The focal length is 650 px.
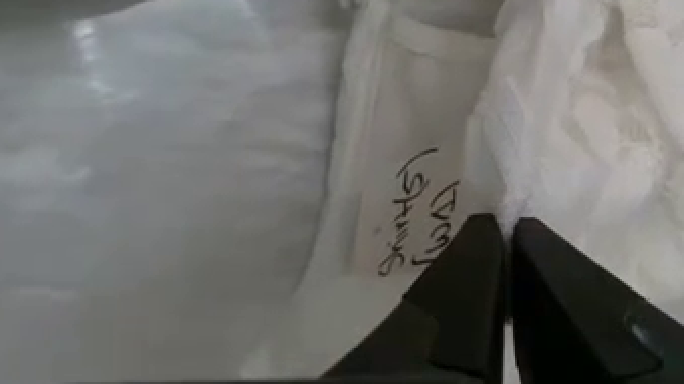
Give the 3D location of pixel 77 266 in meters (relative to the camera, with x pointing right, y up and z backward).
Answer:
(-0.056, -0.016, -0.152)

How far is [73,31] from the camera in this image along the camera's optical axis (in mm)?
150

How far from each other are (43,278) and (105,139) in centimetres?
3.2

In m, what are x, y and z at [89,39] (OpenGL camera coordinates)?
(-0.055, 0.034, -0.151)

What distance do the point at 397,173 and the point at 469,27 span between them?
43 millimetres

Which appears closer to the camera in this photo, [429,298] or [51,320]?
[429,298]

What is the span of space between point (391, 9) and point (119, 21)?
6.3cm

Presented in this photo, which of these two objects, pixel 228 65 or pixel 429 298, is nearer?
pixel 429 298

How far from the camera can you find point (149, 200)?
0.510 ft

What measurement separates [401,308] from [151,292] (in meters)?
0.096

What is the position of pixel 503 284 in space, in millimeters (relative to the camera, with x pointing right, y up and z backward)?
(21, -12, -85)

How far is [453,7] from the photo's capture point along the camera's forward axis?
0.540 ft

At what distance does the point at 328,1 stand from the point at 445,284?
102 millimetres

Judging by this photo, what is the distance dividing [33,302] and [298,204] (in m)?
0.059

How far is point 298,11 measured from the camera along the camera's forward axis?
0.160 meters

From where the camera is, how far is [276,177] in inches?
6.36

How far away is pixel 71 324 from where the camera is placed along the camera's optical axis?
0.499 feet

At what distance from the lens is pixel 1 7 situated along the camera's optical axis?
14.6 cm

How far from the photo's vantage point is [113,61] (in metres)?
0.152

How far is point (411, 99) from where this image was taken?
164 millimetres
